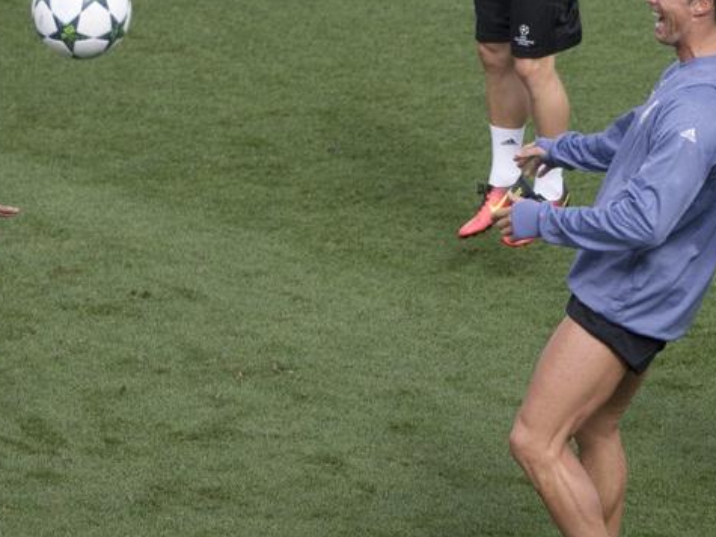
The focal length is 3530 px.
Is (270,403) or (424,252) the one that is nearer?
(270,403)

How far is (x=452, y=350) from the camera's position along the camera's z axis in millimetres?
16449

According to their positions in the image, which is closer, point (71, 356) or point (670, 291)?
point (670, 291)

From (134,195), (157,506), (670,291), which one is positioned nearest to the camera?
(670,291)

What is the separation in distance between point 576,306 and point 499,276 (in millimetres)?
6635

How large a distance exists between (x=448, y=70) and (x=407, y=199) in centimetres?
365

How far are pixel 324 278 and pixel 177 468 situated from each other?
373 centimetres

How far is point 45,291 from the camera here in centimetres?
1733

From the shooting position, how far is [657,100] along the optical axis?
1103cm

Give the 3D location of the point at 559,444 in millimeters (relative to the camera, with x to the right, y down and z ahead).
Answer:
(644, 560, 11287)

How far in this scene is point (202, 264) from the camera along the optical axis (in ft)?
59.0

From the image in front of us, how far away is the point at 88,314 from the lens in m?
16.9

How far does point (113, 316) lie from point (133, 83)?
5877 mm

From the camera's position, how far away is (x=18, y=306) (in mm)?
17035

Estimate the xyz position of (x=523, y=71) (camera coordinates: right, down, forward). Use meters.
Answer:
(0.85, -1.01, 18.21)

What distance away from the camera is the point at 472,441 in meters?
14.9

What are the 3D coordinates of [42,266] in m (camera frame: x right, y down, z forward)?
(-1.60, -0.01, 17.86)

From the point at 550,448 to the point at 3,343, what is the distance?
5537 millimetres

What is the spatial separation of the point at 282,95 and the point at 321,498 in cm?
876

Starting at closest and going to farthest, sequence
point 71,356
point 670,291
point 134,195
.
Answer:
point 670,291 → point 71,356 → point 134,195

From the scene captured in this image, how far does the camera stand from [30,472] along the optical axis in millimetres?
14072

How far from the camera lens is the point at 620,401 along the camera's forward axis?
39.2 ft
